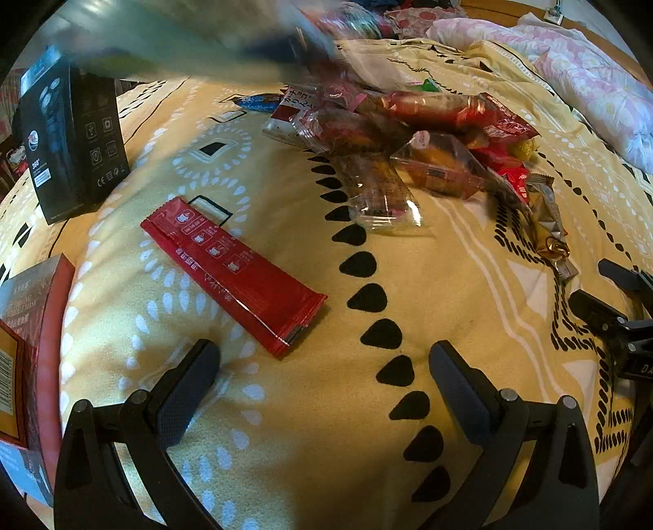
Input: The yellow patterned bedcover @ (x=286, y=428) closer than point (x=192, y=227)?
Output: Yes.
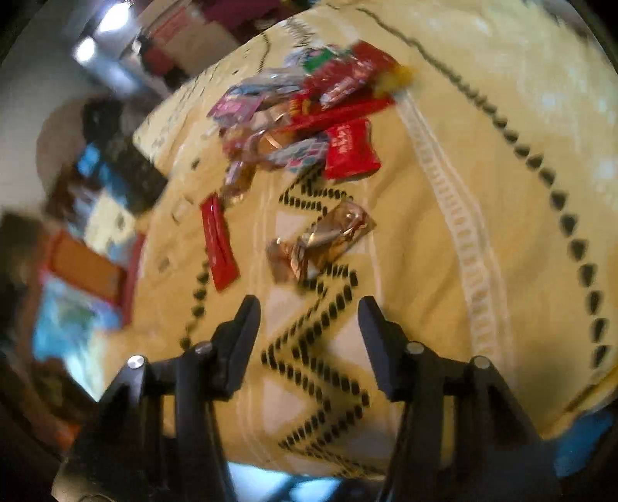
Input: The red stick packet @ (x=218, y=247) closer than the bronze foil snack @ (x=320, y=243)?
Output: No.
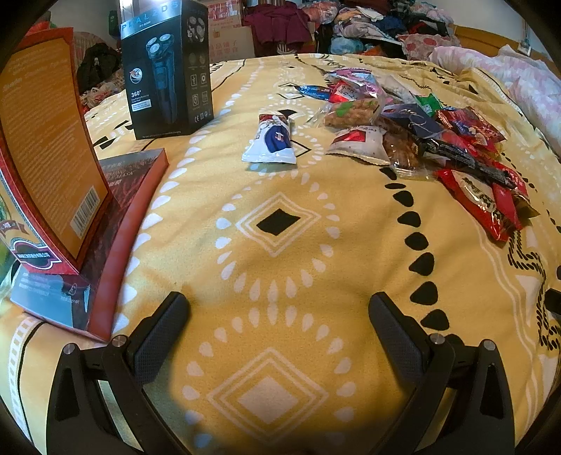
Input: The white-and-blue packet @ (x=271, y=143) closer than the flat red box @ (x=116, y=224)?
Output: No.
